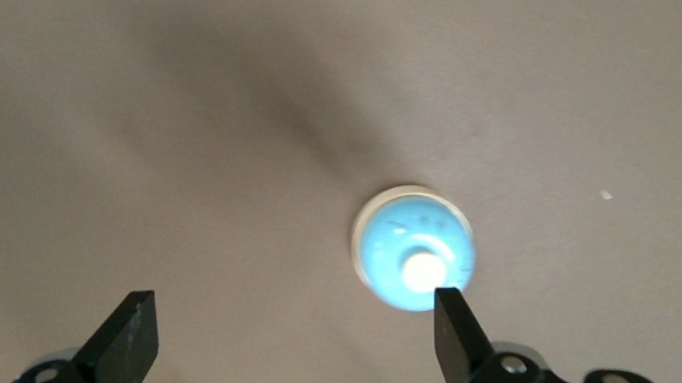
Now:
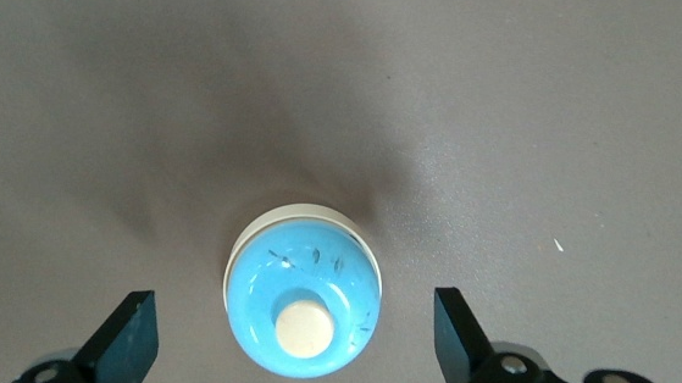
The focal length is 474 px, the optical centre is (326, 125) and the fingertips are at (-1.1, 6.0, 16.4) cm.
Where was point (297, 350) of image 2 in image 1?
[419, 288]
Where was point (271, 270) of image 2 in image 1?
[394, 235]
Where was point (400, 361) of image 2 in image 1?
[491, 297]
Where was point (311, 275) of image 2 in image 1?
[424, 235]
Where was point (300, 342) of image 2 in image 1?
[421, 282]
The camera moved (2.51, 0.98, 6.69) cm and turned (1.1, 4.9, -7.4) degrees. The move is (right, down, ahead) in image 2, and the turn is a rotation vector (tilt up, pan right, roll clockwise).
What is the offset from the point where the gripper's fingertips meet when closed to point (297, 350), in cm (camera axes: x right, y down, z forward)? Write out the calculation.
Match in image 1: (419, 288)
Lens distortion: small
With the camera's turn undone = (419, 288) rotated by (-1.1, -4.9, 7.4) degrees = (356, 304)
Shift in x = 356 - 297 = 59 px
Pixels from centre = 356 - 326 = 30 px
Depth = (focal length · move right - pixels from centre · move ahead) / shift = (474 · 2.51 - 30 · 6.69) / 59 = (1189.74 - 200.7) / 59 = 989.04 / 59 = 16.8 cm
Right of the camera = (x - centre x) · depth / focal length = (297 - 326) · 16.8 / 474 = -1.0 cm
Down from the camera = (y - centre y) · depth / focal length = (350 - 125) · 16.8 / 474 = 8.0 cm
From the fingertips = (right, down, depth) - fingertips = (-1.0, 8.0, 16.8) - (-1.1, 6.0, 16.4) = (0.1, 2.0, 0.4) cm
Is that point where the fingertips would close? no
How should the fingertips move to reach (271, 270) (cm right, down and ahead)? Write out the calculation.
Match in image 1: (394, 235)
Lens distortion: small
With the camera's turn undone = (394, 235) rotated by (-1.1, -4.9, 7.4) degrees = (338, 249)
Shift in x = 338 - 271 = 67 px
Pixels from centre = 338 - 326 = 12 px
Depth = (focal length · move right - pixels from centre · move ahead) / shift = (474 · 2.51 - 12 · 6.69) / 67 = (1189.74 - 80.28) / 67 = 1109.46 / 67 = 16.6 cm
Right of the camera = (x - centre x) · depth / focal length = (271 - 326) · 16.6 / 474 = -1.9 cm
Down from the camera = (y - centre y) · depth / focal length = (270 - 125) · 16.6 / 474 = 5.1 cm
From the fingertips = (right, down, depth) - fingertips = (-1.9, 5.1, 16.6) - (-1.1, 6.0, 16.4) = (-0.8, -0.9, 0.2) cm
Is that point where the fingertips would close? yes
